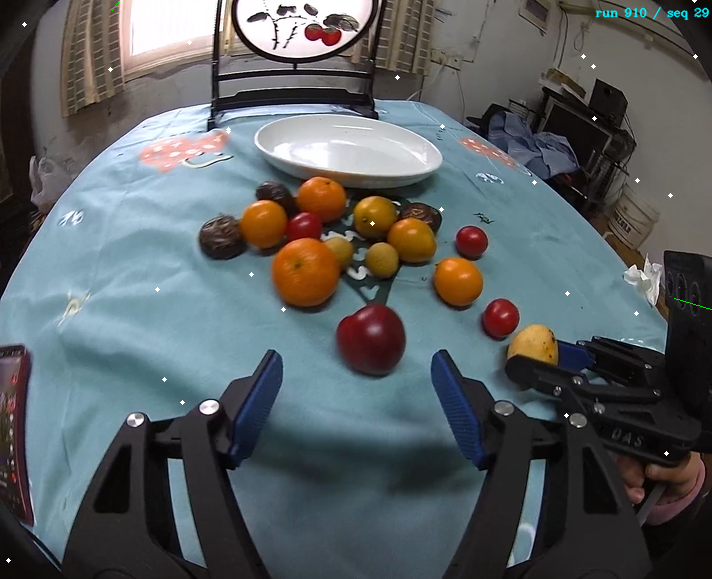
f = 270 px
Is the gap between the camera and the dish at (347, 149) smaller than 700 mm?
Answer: Yep.
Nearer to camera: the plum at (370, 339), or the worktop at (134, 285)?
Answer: The plum.
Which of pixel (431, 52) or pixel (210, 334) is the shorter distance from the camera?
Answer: Pixel (210, 334).
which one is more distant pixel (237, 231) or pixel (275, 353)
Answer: Pixel (237, 231).
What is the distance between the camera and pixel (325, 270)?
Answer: Roughly 169 mm.
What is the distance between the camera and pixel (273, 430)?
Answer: Roughly 115 mm.
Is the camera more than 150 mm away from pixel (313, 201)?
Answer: Yep.
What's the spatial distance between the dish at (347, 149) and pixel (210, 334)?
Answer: Roughly 323 mm.
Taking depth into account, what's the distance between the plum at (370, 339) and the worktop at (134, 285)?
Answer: Roughly 190 mm.
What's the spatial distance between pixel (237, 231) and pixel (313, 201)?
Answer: Roughly 71 mm.
